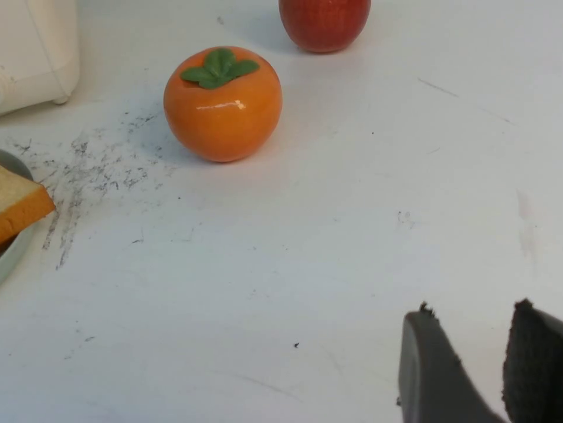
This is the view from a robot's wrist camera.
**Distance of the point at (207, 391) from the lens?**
approximately 242 mm

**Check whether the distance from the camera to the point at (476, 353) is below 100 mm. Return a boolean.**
false

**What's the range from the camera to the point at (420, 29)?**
approximately 493 mm

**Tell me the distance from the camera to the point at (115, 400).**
approximately 243 mm

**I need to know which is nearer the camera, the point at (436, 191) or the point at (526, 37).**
the point at (436, 191)

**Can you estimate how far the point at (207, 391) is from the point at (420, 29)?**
approximately 387 mm

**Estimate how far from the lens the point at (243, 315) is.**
approximately 272 mm

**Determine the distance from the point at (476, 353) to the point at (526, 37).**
approximately 323 mm

